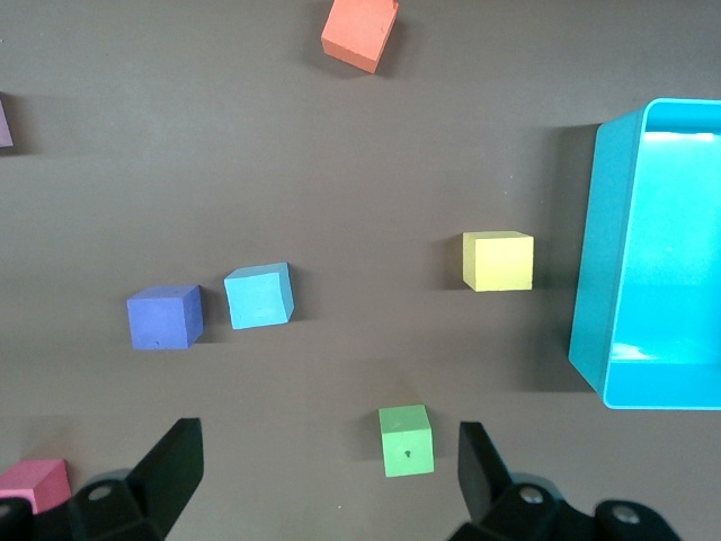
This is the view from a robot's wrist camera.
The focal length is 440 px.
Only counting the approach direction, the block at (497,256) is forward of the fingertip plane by 31.5 centimeters.
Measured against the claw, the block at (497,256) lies right.
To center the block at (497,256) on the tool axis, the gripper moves 15.9 centimeters to the right and 4.1 centimeters up.
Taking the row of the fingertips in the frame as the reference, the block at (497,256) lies above it.
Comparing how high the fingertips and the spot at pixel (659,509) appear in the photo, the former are higher.
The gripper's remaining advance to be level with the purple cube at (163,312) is 32.0 centimeters.
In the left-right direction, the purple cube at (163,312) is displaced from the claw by 20.8 centimeters to the left.
